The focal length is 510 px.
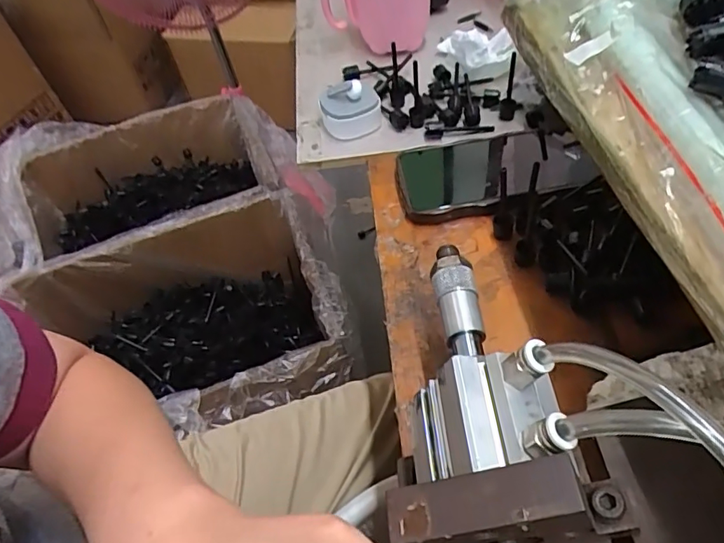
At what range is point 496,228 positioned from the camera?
14.86 inches

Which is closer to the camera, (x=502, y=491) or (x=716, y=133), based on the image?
(x=502, y=491)

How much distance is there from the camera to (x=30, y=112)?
1.67 meters

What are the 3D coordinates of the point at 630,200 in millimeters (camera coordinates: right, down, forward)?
(117, -31, 216)

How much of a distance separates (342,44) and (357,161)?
0.17 metres

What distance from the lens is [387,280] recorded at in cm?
37.1

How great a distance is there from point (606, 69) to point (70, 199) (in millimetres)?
1080

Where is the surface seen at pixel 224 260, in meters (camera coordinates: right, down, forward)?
(-0.232, -0.019, 0.882)

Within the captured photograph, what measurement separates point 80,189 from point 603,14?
41.51 inches

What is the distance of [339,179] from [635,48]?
44.88 inches

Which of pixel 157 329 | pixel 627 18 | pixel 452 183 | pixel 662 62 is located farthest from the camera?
pixel 157 329

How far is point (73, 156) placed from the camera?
1.02m

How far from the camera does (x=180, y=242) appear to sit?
2.743ft

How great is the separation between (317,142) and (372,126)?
54mm

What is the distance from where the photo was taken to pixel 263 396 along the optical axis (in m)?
0.63

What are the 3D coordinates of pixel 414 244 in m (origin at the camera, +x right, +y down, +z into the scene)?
(0.041, -0.021, 0.388)

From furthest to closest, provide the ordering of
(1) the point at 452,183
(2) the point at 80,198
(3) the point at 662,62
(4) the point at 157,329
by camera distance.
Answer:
(2) the point at 80,198
(4) the point at 157,329
(1) the point at 452,183
(3) the point at 662,62

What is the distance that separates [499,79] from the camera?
48.8 cm

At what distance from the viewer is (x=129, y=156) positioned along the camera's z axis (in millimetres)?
1051

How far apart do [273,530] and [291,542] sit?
0.46 inches

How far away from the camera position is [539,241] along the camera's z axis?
1.174 feet

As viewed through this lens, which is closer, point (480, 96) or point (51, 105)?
point (480, 96)

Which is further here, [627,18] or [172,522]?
[627,18]
